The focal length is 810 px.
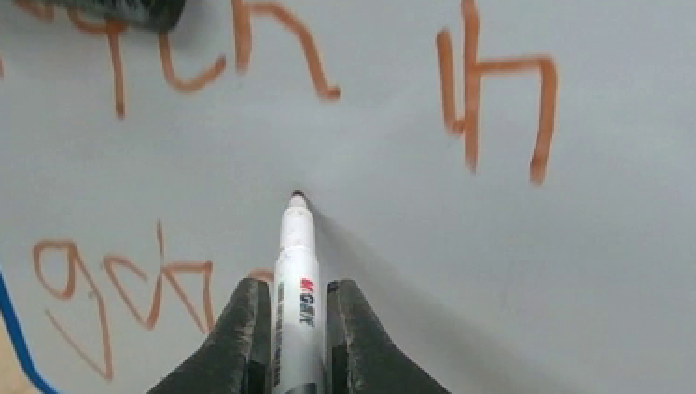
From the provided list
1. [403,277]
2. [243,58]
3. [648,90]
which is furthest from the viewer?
[403,277]

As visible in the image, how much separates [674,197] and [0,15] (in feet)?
0.543

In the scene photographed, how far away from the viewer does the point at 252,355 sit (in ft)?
0.407

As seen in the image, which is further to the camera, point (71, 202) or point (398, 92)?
point (71, 202)

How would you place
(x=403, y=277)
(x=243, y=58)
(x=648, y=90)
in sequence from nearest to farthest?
(x=648, y=90)
(x=243, y=58)
(x=403, y=277)

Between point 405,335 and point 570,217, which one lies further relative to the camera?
point 405,335

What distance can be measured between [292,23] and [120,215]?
0.279ft

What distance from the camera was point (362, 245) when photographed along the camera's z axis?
0.210 meters

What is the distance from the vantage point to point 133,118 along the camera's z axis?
0.207m

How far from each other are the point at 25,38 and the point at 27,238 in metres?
0.072

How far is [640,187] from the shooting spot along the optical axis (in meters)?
0.178

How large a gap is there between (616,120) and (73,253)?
16.1cm

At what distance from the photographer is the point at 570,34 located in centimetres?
16.3

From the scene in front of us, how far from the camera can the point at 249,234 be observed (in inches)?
8.63

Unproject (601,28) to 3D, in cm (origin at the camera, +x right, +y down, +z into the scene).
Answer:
(4.9, -3.3, 16.1)

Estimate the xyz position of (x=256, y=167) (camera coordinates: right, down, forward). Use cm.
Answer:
(-2.3, -0.8, 20.5)

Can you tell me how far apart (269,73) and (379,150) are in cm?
3.1

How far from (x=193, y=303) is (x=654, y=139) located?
0.455 ft

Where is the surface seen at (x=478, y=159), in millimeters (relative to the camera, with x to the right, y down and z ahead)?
(29, -8, 186)

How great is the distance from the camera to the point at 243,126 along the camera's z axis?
0.652 ft

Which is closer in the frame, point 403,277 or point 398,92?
point 398,92

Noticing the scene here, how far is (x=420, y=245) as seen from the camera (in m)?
0.205

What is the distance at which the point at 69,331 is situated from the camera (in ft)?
0.878
